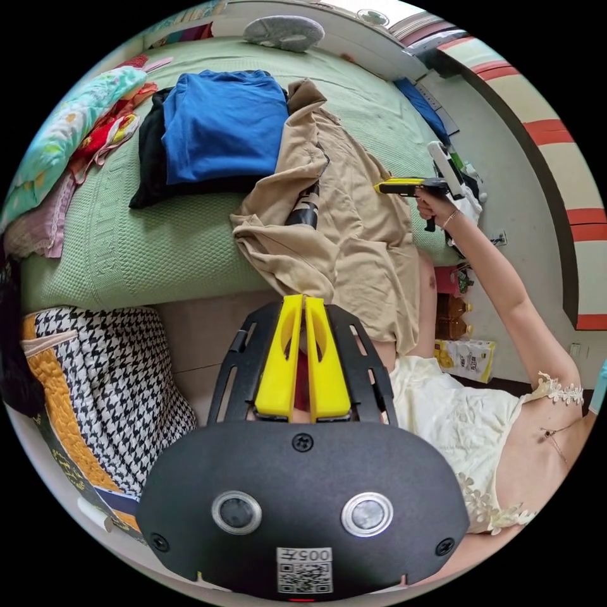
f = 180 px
[request] Camera-to-spot at column 207, row 404 range, in cm?
[reply] ~64.2 centimetres
[request] How far does the camera sit from the spot at column 181, row 271, in cm?
[reply] ~24.8 centimetres
[request] Distance of the spot at column 168, row 216 from camera < 9 centimetres?
[reply] no
[request] How far apart are the spot at column 184, row 379 and the spot at column 452, row 363 in real space, point to point, in cm?
[reply] ~182.4 centimetres
